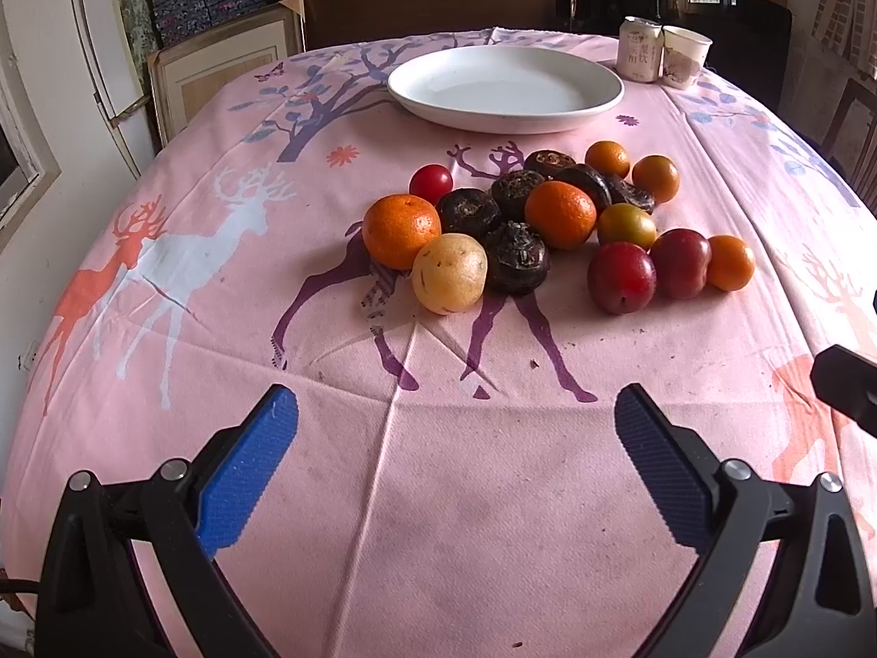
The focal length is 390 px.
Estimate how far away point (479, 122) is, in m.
0.304
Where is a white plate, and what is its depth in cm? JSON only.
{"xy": [486, 89], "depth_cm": 41.5}
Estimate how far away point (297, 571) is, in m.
0.119
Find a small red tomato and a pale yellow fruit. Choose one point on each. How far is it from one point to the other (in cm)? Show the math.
Small red tomato: at (430, 183), depth ~ 25.9 cm
Pale yellow fruit: at (451, 265), depth ~ 19.0 cm
Difference across the image ~ 6.1 cm
Depth difference = 25.9 - 19.0 = 6.9 cm
Total distance = sqrt(difference across the image**2 + depth difference**2) = sqrt(6.1**2 + 6.9**2) = 9.2 cm
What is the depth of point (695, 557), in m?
0.108
